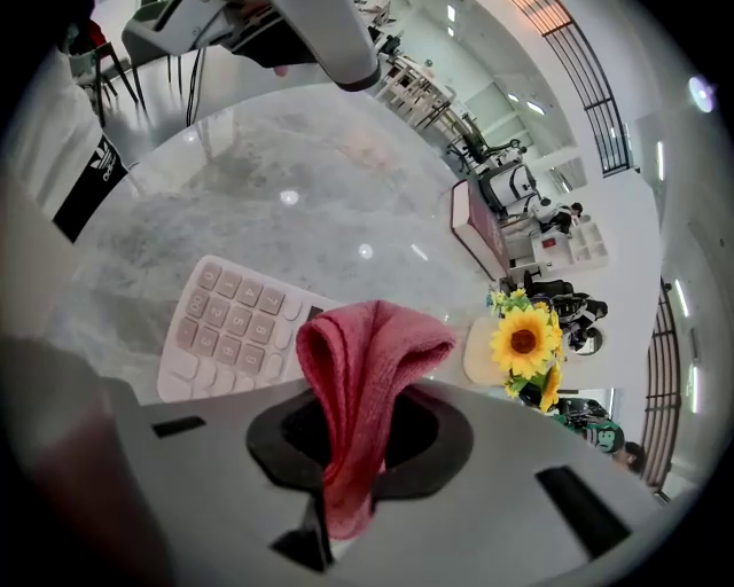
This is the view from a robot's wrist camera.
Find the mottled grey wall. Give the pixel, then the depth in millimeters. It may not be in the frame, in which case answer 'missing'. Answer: missing
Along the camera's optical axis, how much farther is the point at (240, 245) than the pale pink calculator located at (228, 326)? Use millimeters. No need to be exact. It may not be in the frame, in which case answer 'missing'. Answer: The point at (240, 245) is 29 millimeters farther back.
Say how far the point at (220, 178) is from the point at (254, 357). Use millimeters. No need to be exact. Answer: Close to 174 millimeters.
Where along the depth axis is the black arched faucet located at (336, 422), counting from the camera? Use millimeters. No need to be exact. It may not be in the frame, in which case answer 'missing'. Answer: missing
